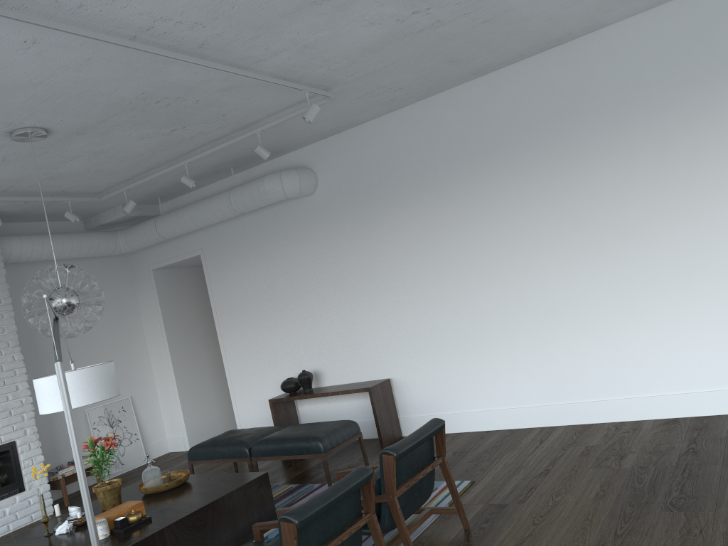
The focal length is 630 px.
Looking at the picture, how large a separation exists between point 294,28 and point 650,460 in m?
3.69

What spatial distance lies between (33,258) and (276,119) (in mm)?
3472

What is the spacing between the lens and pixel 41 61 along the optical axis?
360cm

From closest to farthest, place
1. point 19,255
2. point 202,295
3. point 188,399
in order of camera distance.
point 19,255
point 188,399
point 202,295

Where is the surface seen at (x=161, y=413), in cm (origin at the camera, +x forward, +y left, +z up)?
(853, 274, -190)

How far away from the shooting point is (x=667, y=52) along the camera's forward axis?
16.1ft

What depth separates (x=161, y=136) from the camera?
5.41 m

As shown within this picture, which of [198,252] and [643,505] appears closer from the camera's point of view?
[643,505]

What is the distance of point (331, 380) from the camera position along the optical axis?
6.95 metres

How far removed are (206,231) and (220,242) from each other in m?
0.26

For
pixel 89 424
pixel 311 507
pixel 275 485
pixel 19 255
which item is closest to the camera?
pixel 311 507

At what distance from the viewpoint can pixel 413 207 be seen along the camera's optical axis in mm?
6218

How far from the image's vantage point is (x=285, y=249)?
7131 mm

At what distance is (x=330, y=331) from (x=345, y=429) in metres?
1.59

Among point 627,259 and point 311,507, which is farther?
point 627,259

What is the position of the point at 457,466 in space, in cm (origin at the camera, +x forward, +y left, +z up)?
(512, -76, -157)

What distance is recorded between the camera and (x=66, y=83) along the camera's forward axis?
156 inches

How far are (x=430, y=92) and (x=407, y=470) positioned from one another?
366 centimetres

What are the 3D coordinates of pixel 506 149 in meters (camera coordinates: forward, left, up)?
(5.67, -1.28, 1.11)

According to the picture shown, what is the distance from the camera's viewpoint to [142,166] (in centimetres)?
620

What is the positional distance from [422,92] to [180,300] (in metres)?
4.67

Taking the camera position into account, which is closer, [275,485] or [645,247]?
[645,247]

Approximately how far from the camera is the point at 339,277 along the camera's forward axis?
266 inches
